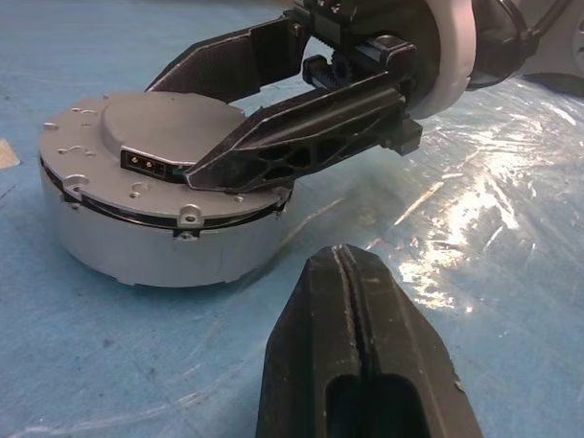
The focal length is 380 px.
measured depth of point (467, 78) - 0.15 m
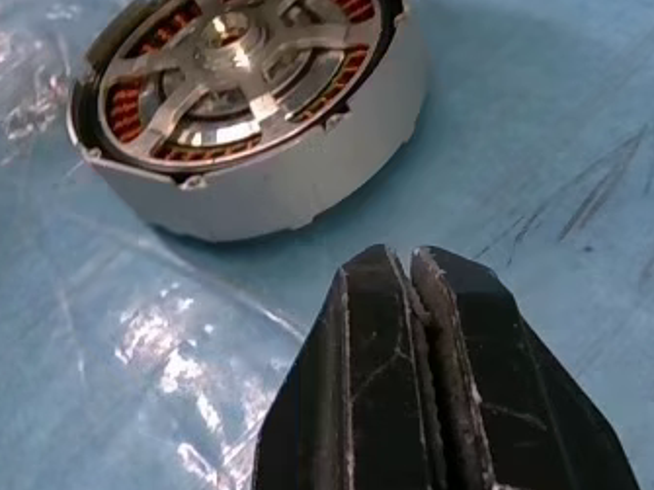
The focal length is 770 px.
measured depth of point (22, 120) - 0.27 m
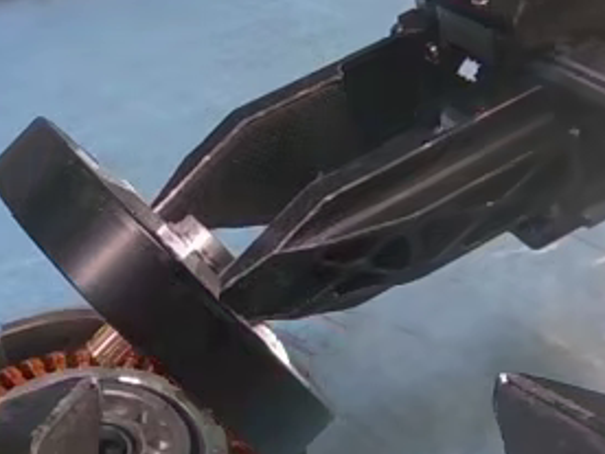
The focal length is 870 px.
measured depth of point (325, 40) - 0.49 m
